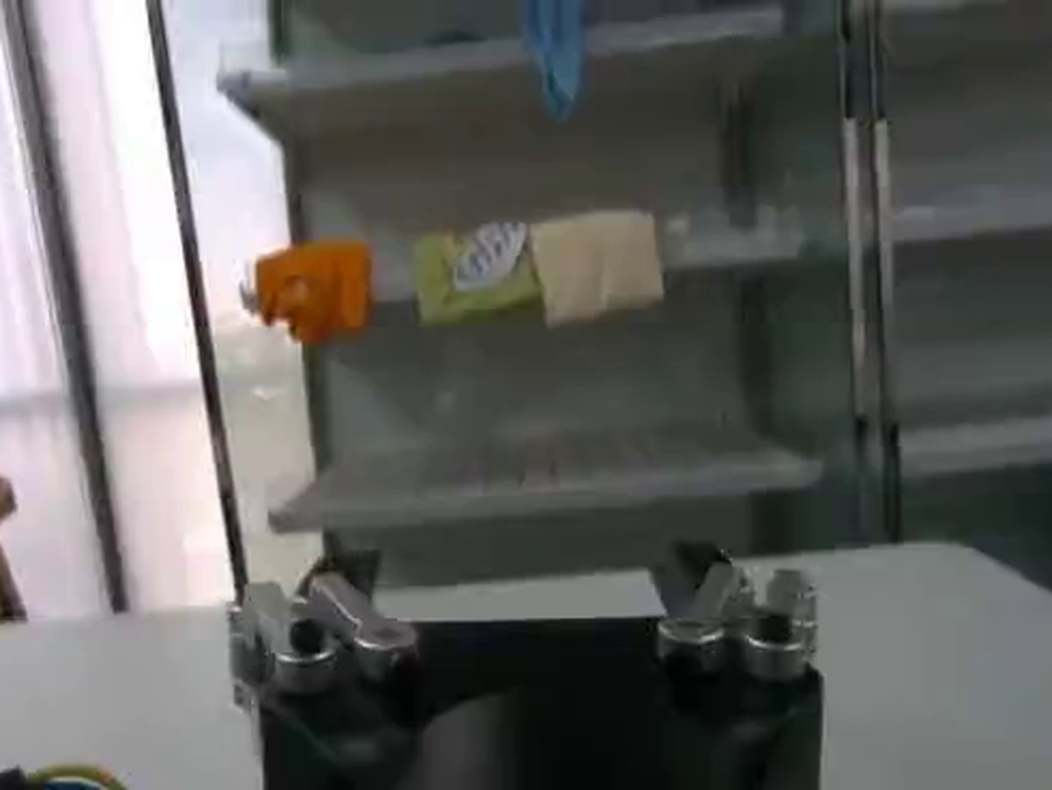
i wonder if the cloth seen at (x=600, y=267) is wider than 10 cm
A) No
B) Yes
B
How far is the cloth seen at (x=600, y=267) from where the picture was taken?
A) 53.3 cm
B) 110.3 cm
B
